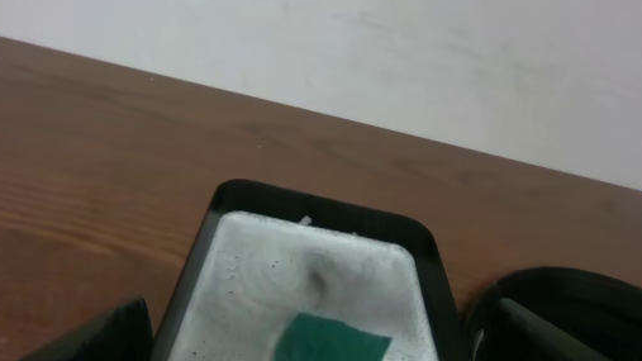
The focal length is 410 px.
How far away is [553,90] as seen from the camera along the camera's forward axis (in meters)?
0.603

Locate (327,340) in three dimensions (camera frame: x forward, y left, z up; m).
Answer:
(0.244, -0.004, -0.094)

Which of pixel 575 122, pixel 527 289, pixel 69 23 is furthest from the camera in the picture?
pixel 575 122

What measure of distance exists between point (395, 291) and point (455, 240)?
0.432 feet

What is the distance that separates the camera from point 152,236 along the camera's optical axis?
324 mm

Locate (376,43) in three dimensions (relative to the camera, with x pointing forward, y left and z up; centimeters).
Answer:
(55.5, -7.6, 18.6)

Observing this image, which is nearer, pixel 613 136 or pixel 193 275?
pixel 193 275

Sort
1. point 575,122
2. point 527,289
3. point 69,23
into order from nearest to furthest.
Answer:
point 527,289, point 69,23, point 575,122

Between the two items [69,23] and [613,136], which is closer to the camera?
[69,23]

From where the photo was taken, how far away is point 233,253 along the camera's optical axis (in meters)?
0.314

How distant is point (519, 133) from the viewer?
64.0 centimetres

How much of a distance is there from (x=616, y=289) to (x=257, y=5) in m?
0.510

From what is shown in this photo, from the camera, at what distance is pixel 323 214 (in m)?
0.363

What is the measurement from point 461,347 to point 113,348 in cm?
26.3

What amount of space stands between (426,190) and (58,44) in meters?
0.524

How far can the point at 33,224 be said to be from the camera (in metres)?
0.301

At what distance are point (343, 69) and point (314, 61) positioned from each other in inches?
1.66

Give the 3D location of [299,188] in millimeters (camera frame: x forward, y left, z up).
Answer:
(431, 22, -8)

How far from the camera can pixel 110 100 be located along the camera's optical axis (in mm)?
474

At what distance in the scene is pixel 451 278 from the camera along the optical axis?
37.8 cm

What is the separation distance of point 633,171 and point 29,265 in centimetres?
83.3

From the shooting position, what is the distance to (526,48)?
566mm
